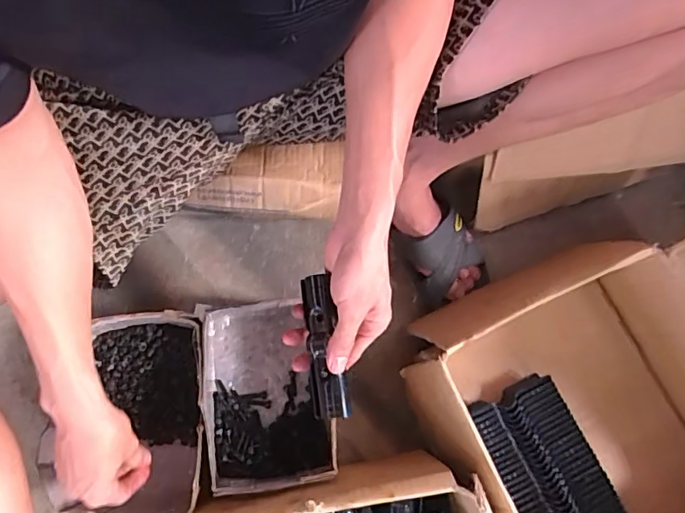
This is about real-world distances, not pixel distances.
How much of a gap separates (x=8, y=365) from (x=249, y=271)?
326 millimetres

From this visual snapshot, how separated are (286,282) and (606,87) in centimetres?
42.3

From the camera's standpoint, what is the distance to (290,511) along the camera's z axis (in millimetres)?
504

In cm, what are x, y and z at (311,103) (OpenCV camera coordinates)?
(-3.2, -15.1, 49.9)

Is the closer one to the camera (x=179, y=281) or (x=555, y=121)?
(x=555, y=121)

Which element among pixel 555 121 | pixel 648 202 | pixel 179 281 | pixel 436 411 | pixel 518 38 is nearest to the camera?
pixel 518 38

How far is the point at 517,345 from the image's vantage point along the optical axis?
695mm

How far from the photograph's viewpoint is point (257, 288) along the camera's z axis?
68.4cm

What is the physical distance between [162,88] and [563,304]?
55.9 centimetres

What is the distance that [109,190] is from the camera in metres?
0.456

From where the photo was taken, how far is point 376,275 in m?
0.449

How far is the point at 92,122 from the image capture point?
0.436 m

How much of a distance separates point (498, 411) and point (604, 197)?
352mm

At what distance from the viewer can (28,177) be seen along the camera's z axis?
0.378m

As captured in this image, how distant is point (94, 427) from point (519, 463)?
0.479 m

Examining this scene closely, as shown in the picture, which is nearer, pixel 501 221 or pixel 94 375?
pixel 94 375

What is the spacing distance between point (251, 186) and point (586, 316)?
18.07 inches

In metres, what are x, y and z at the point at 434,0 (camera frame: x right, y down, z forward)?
(0.070, -0.200, 0.402)

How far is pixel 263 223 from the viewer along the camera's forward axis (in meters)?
0.691

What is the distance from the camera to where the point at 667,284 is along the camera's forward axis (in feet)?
2.041

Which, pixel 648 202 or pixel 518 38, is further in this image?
pixel 648 202

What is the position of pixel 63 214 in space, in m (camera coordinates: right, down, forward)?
(-0.232, -0.035, 0.405)

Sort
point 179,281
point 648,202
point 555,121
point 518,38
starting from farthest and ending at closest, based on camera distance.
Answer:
point 648,202 → point 179,281 → point 555,121 → point 518,38
